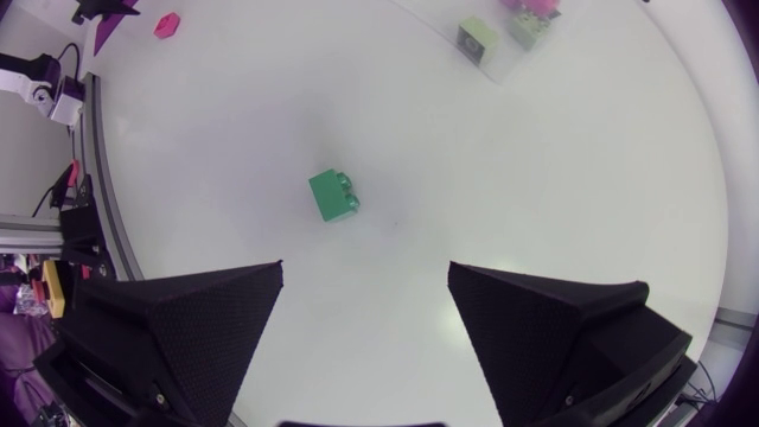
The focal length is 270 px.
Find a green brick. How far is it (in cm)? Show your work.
Position in the image: (332, 193)
Edge pixels: (325, 170), (343, 216)
Size in the image = √((343 - 325)² + (216 - 170)²) = 49 px
Real size ≈ 3.3 cm
Depth = focal length × real size / size in the image = 270 × 3.3 / 49 = 18.2 cm
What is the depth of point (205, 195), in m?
0.222
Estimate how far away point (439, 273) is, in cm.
19.4
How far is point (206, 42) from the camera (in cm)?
24.3
